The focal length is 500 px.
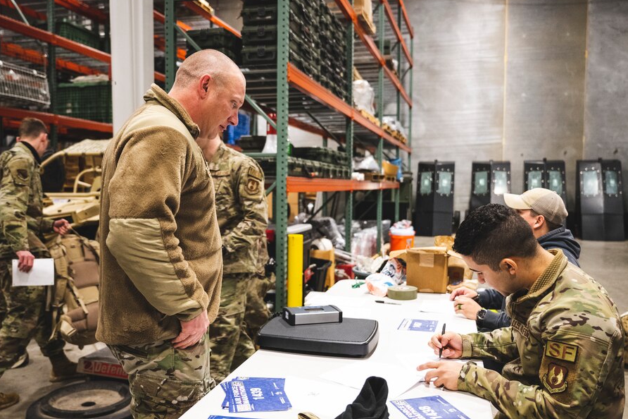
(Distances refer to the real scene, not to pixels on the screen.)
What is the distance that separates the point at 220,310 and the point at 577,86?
11.5 m

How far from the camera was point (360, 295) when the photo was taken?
292 centimetres

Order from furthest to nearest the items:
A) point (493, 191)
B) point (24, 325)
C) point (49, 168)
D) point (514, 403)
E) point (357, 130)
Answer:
point (493, 191) > point (357, 130) > point (49, 168) > point (24, 325) > point (514, 403)

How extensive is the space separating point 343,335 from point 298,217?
152 inches

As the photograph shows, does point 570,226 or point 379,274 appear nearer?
point 379,274

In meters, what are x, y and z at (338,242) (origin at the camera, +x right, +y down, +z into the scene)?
(0.28, 0.38, 5.76)

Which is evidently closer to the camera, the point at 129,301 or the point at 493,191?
the point at 129,301

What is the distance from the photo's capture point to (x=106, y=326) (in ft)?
5.09

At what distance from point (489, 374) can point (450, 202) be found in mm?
10316

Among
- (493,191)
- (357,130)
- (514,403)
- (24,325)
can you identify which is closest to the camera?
(514,403)

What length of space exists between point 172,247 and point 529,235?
1.09m

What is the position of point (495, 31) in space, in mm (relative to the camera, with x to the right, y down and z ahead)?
(4309, -4211, 11848)

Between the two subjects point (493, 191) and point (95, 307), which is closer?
point (95, 307)

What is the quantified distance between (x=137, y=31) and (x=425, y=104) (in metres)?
9.99

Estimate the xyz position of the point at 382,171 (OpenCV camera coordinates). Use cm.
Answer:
(108, -60, 782)

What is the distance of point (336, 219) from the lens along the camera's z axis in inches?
351

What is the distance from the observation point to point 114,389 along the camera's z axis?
338cm

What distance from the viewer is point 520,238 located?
1539 mm

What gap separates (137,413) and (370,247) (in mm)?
5437

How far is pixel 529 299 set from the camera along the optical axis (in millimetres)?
1547

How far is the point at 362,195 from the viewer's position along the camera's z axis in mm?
9736

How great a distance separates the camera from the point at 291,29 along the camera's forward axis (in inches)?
141

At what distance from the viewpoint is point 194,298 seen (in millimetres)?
1532
